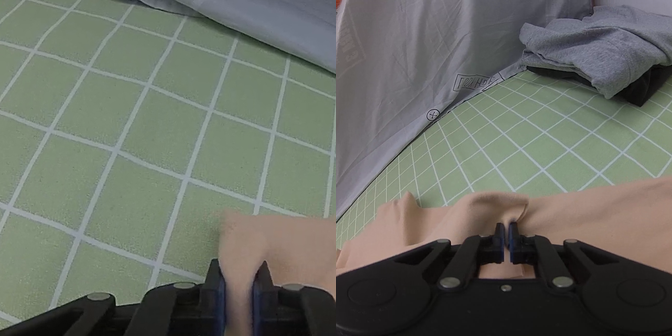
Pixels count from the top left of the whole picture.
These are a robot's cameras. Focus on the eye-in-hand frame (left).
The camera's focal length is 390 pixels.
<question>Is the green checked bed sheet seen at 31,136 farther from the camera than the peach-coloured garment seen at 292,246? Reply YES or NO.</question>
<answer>YES</answer>
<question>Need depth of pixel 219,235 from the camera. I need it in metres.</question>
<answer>0.174</answer>
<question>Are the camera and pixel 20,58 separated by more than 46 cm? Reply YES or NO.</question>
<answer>NO</answer>
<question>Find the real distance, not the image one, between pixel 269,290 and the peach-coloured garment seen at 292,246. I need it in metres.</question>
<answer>0.064</answer>
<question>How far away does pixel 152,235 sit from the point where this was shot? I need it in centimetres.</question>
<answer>17.9</answer>
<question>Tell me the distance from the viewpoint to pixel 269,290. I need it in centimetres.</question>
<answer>10.8</answer>
